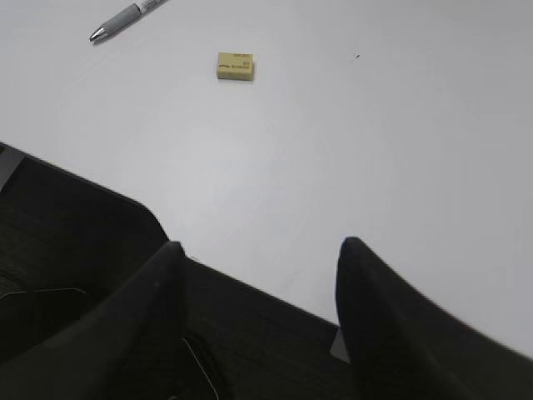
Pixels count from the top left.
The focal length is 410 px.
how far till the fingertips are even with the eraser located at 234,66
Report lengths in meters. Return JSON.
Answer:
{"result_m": 0.277}
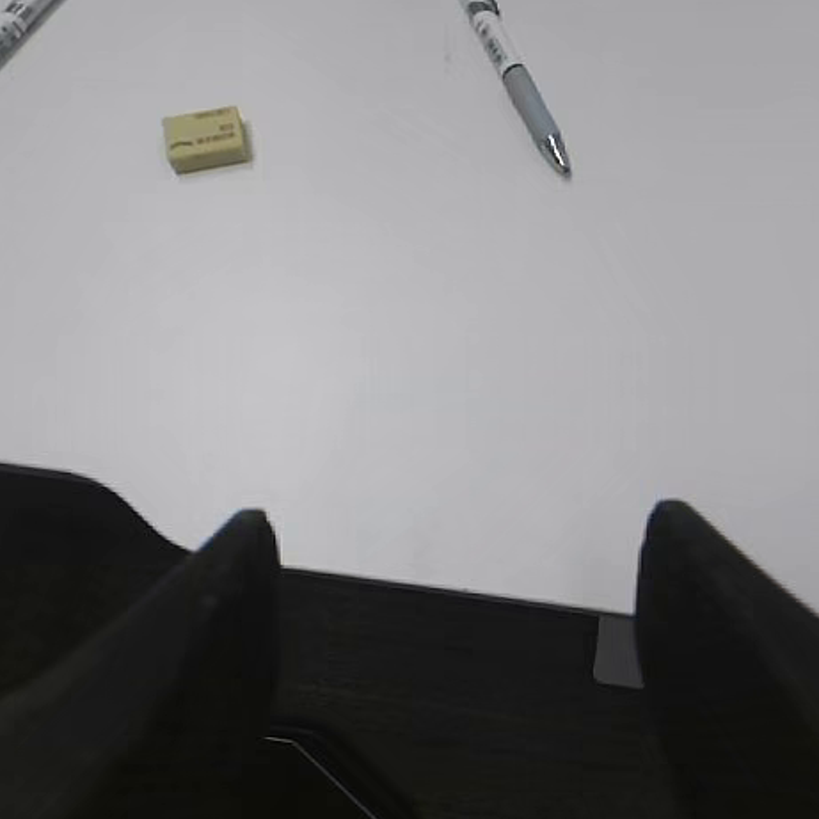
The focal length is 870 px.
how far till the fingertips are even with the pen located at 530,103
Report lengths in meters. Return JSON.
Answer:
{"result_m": 0.293}
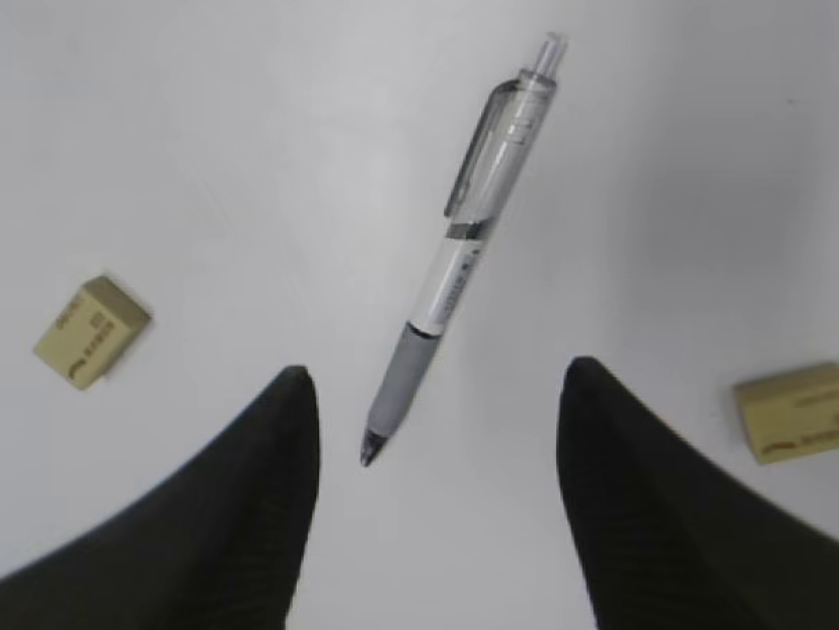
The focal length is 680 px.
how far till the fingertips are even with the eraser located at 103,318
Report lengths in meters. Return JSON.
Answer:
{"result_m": 0.096}
